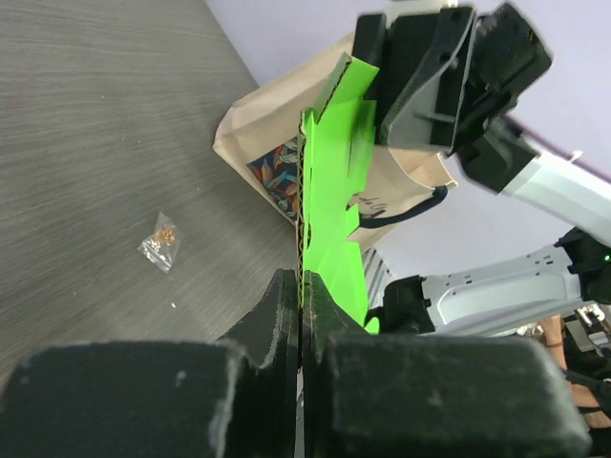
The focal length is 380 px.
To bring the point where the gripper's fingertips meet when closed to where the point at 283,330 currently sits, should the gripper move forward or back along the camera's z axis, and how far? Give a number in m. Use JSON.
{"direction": "back", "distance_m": 0.065}

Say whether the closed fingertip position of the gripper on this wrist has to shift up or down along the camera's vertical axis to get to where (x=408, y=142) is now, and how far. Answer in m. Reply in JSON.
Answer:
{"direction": "up", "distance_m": 0.077}

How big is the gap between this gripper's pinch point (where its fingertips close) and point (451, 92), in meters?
0.201

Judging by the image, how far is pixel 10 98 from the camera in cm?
34.4

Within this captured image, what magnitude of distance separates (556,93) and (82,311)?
76.7 cm

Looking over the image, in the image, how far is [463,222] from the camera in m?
0.823

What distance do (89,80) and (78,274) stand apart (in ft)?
0.801

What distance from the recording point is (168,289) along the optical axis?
0.388m

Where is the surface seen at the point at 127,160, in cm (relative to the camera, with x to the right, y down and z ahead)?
(-20.3, -8.0, 42.2)

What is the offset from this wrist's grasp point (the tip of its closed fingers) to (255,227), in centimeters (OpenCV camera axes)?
(-7.3, -2.3, 41.2)

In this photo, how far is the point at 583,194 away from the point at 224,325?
418 mm

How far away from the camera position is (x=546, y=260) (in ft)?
1.599

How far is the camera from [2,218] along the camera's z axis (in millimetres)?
293

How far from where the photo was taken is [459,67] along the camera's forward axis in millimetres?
266

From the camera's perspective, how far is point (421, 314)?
538 mm

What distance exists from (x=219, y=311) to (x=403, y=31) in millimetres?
335

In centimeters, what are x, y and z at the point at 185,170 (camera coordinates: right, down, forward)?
(-16.0, -8.0, 49.5)

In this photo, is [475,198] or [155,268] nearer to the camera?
[155,268]

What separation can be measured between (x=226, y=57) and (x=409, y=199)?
1.583 ft

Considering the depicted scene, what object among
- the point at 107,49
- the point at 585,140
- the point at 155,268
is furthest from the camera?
the point at 585,140

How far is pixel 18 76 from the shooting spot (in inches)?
14.18

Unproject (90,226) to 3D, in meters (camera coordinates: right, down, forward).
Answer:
(-0.203, -0.004, 0.350)

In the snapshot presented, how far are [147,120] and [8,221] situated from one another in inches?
9.04

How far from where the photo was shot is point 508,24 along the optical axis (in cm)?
30.3

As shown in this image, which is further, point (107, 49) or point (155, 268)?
point (107, 49)

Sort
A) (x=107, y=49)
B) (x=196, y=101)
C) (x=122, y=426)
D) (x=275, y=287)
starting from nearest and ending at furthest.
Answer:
(x=122, y=426)
(x=275, y=287)
(x=107, y=49)
(x=196, y=101)

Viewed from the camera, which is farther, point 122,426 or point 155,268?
point 155,268
